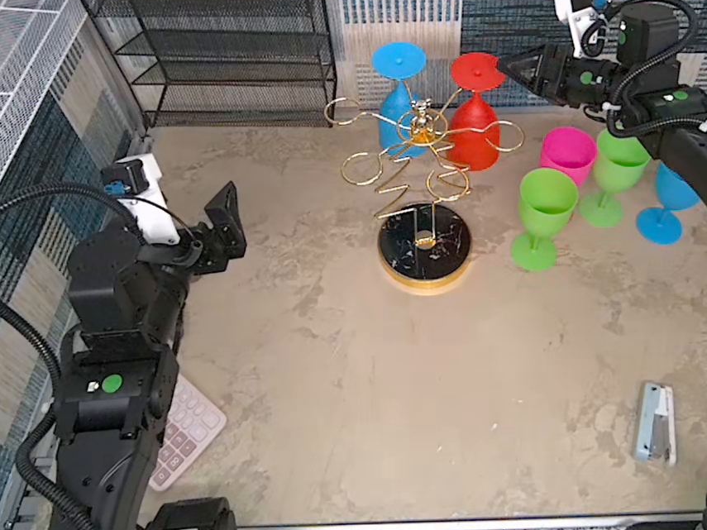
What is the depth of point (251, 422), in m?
0.863
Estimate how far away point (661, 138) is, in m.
0.667
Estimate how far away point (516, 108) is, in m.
1.272
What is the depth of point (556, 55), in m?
0.765
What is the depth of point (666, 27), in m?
0.680
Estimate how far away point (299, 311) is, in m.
0.966
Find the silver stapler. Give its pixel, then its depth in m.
(657, 406), 0.846 m
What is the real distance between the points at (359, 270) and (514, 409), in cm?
31.9
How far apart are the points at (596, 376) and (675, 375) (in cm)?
11.4
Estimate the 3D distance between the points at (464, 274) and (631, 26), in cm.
47.2
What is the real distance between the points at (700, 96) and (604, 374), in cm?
43.3
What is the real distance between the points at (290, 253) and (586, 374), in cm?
49.6
